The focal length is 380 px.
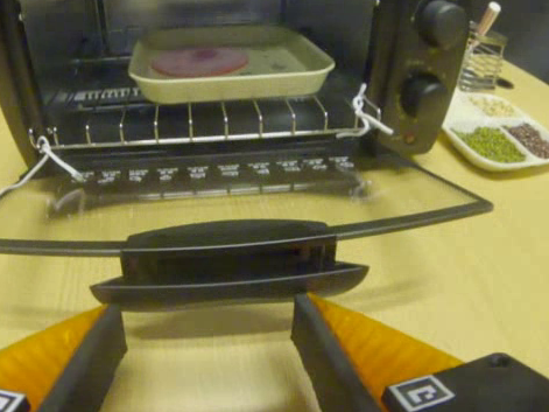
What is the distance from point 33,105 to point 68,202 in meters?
0.10

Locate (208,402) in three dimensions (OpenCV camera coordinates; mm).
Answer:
(-28, 122, 174)

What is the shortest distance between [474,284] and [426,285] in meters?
0.04

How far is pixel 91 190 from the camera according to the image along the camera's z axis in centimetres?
28.2

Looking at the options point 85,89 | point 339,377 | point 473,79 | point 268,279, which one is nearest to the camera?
point 339,377

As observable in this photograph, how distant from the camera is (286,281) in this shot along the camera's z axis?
15.2 cm

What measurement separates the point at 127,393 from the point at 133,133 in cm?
22.6

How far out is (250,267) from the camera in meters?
0.16

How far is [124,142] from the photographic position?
28.3 cm

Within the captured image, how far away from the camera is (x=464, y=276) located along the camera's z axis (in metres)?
0.25

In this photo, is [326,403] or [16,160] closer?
[326,403]

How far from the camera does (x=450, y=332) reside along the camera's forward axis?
215 mm

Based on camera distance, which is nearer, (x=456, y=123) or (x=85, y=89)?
(x=85, y=89)

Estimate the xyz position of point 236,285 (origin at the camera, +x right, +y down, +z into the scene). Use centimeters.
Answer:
(-1.4, 3.6, 14.7)

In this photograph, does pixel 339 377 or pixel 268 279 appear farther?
pixel 268 279

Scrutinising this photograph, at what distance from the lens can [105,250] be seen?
0.487 feet

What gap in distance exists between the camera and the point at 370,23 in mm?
243

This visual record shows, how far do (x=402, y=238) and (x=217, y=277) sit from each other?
0.583 ft

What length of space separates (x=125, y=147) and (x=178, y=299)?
0.626 ft

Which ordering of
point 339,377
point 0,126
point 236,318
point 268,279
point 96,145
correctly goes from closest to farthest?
point 339,377, point 268,279, point 236,318, point 96,145, point 0,126

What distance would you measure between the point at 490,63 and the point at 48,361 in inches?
24.06

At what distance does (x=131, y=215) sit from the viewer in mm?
276

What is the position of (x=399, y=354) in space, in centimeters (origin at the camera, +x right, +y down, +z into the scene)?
(4.3, 5.6, 11.0)
